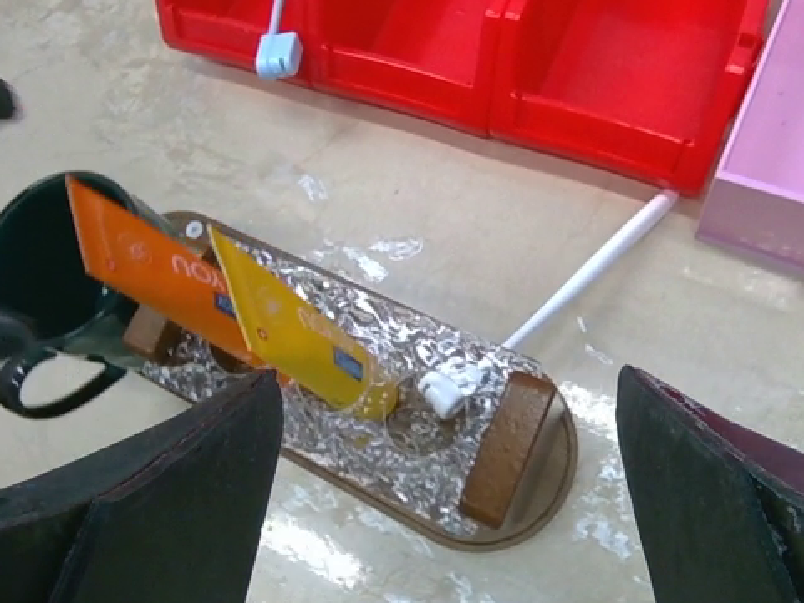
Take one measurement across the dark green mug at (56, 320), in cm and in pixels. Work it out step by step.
True size ~ 12.5 cm
Edge pixels: (34, 418), (91, 173)
Size in pixels = sqrt((91 - 34)**2 + (418 - 173)**2) = 252 px
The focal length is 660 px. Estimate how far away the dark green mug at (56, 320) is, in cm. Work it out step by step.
Depth = focal length * true size / size in pixels = 660 * 12.5 / 252 = 32.7 cm
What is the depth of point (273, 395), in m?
0.142
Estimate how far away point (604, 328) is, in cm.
35.9
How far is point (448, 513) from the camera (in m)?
0.259
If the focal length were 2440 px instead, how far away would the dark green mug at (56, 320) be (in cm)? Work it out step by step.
Depth = focal length * true size / size in pixels = 2440 * 12.5 / 252 = 121.0 cm
